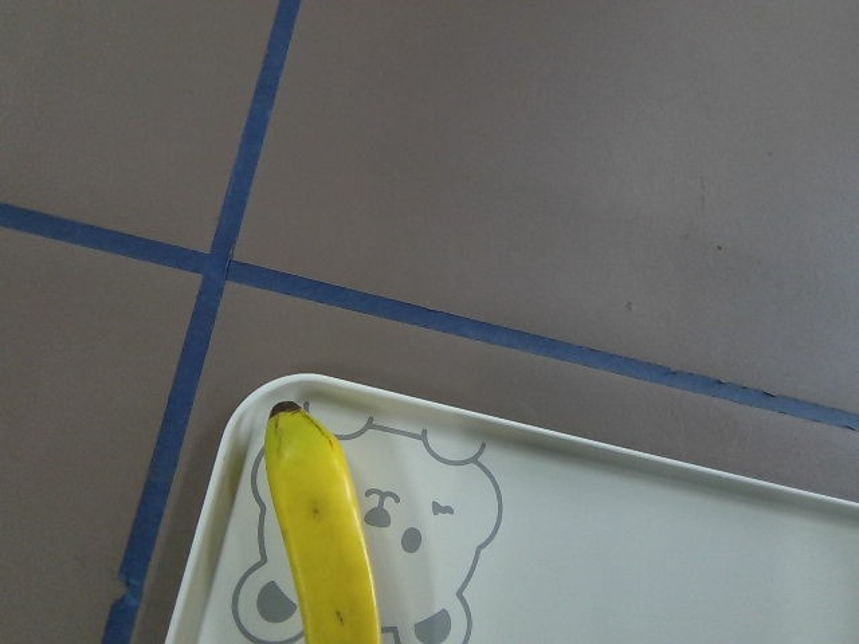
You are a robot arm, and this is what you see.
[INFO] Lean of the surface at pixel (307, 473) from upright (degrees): 81 degrees
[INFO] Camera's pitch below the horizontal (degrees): 71 degrees
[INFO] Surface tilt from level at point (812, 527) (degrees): 0 degrees
